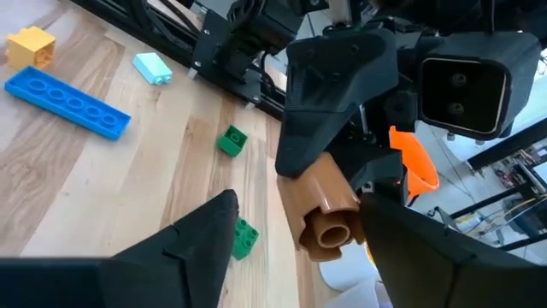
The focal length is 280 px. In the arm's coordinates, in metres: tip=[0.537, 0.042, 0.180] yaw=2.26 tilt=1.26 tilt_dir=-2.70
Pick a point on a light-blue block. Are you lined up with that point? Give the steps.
Light-blue block: at (32, 85)
Where the gripper would land, going straight down: (300, 202)
Gap right in the picture ≈ -0.161 m
Gap up in the picture ≈ 0.164 m
Picture right, in the arm's axes = (cos(yaw), sin(yaw)) = (cos(2.26), sin(2.26)) = (-0.636, 0.772)
Picture up, in the arm's axes = (-sin(yaw), cos(yaw)) = (-0.772, -0.636)
Move = gap right · picture right + gap up · picture up = -0.161 · (-0.636, 0.772) + 0.164 · (-0.772, -0.636) = (-0.024, -0.229) m
Target = tip + move = (0.537, 0.042) + (-0.024, -0.229) = (0.513, -0.187) m
Distance to move = √((-0.024)² + (-0.229)²) = 0.230 m
Lined up (within 0.02 m)? 0.230 ≥ 0.02, so no
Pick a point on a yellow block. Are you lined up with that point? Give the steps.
Yellow block: at (31, 44)
Where the gripper would land, going straight down: (300, 202)
Gap right in the picture ≈ -0.178 m
Gap up in the picture ≈ 0.187 m
Picture right, in the arm's axes = (cos(yaw), sin(yaw)) = (cos(2.26), sin(2.26)) = (-0.636, 0.772)
Picture up, in the arm's axes = (-sin(yaw), cos(yaw)) = (-0.772, -0.636)
Move = gap right · picture right + gap up · picture up = -0.178 · (-0.636, 0.772) + 0.187 · (-0.772, -0.636) = (-0.031, -0.256) m
Target = tip + move = (0.537, 0.042) + (-0.031, -0.256) = (0.506, -0.214) m
Distance to move = √((-0.031)² + (-0.256)²) = 0.258 m
Lined up (within 0.02 m)? 0.258 ≥ 0.02, so no
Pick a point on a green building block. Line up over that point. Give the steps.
Green building block: at (232, 140)
Where the gripper would land, going straight down: (300, 202)
Gap right in the picture ≈ 0.041 m (measured in the arm's xy plane; from this camera angle, the point appears left of the landing spot)
Gap up in the picture ≈ 0.219 m
Picture right, in the arm's axes = (cos(yaw), sin(yaw)) = (cos(2.26), sin(2.26)) = (-0.636, 0.772)
Picture up, in the arm's axes = (-sin(yaw), cos(yaw)) = (-0.772, -0.636)
Move = gap right · picture right + gap up · picture up = 0.041 · (-0.636, 0.772) + 0.219 · (-0.772, -0.636) = (-0.195, -0.108) m
Target = tip + move = (0.537, 0.042) + (-0.195, -0.108) = (0.342, -0.066) m
Distance to move = √((-0.195)² + (-0.108)²) = 0.223 m
Lined up before the move (within 0.02 m)? 0.223 ≥ 0.02, so no
